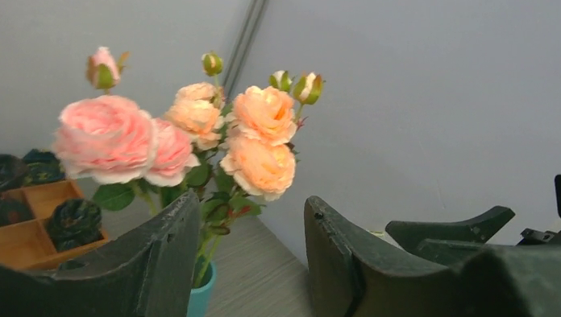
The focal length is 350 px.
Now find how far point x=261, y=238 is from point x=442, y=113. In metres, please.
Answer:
roughly 0.482 m
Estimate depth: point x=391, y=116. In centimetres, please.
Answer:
About 69.5 cm.
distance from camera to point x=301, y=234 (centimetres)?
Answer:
Close to 84.5 cm.
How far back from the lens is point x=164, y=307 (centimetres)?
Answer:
8.8 cm.
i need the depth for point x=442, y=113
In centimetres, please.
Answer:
Roughly 63.9 cm.
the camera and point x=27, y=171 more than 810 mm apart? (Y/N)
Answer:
N
